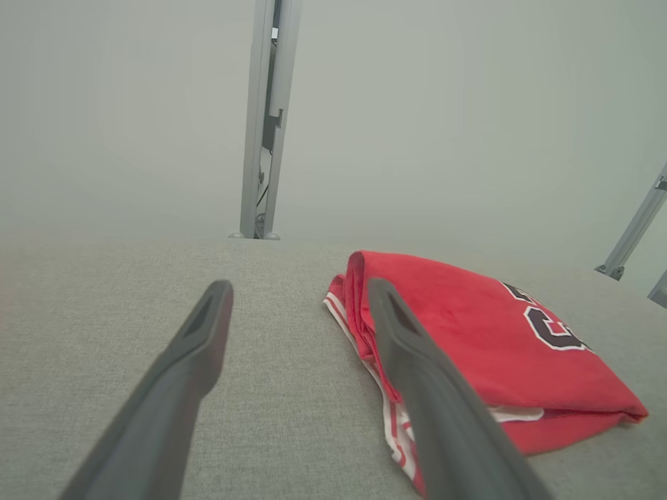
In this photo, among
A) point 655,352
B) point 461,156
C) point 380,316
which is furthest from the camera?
point 461,156

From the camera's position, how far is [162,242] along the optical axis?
1.251ft

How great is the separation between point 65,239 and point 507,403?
435 mm

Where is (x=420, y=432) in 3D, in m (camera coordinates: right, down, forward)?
(0.018, 0.038, 0.070)

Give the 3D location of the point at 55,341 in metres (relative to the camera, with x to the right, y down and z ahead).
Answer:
(-0.193, 0.063, 0.214)

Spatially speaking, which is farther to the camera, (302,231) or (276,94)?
(302,231)

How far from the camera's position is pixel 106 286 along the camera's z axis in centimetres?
28.0

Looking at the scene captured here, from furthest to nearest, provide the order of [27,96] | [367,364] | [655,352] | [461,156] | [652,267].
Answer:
1. [652,267]
2. [461,156]
3. [27,96]
4. [655,352]
5. [367,364]

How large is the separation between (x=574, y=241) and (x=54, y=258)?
1132 mm

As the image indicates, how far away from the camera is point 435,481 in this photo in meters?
0.061

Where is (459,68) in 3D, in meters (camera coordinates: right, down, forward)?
(0.247, -0.357, 0.694)

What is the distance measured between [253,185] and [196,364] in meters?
0.654

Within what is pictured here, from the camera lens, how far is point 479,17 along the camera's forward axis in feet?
2.171

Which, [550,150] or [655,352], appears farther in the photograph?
[550,150]

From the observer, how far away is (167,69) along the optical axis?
56.4 centimetres

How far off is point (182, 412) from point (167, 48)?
66.1cm

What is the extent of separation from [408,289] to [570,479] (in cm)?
16.0

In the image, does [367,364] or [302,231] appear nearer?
[367,364]

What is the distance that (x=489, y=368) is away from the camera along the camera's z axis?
240 mm

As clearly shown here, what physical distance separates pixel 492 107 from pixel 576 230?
44.6 cm

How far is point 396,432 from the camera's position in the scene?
0.202 metres

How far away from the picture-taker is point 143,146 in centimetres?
60.2

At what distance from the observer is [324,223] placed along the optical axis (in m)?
0.772
